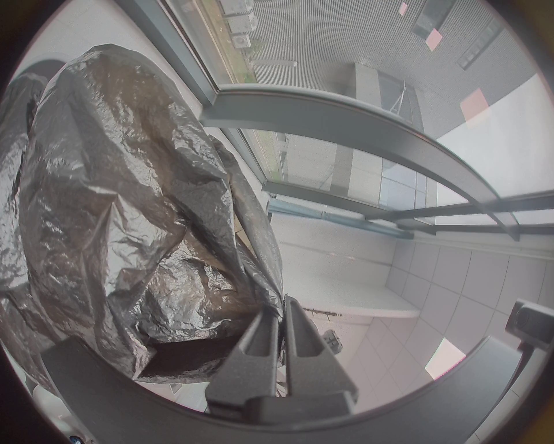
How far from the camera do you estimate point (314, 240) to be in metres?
2.808

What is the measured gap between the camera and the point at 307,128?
505 millimetres

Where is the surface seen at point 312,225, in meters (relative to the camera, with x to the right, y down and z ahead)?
(0.679, 0.049, 2.842)

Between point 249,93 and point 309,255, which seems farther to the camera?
point 309,255

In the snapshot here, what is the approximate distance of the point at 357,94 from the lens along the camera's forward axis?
405 millimetres

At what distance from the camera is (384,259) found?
2531 mm

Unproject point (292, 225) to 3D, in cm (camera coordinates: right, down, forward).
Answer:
(29.9, 4.4, 288.8)

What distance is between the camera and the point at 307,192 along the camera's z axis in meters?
1.935

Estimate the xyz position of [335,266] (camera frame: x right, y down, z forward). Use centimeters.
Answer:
(112.8, 85.0, 274.0)

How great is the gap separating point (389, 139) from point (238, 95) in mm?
667

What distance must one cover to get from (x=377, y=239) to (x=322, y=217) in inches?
47.92

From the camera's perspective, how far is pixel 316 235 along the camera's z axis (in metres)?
2.819

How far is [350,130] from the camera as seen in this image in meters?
0.488

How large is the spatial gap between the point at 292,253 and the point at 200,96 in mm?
2648

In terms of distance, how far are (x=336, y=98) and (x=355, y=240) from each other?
2.724m

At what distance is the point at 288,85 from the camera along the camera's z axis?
47.9 centimetres

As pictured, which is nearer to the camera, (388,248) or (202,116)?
(202,116)

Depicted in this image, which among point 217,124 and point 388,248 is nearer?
point 217,124

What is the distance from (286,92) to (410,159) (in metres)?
0.583

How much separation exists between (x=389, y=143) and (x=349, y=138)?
0.176 meters

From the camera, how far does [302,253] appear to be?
2.809 metres
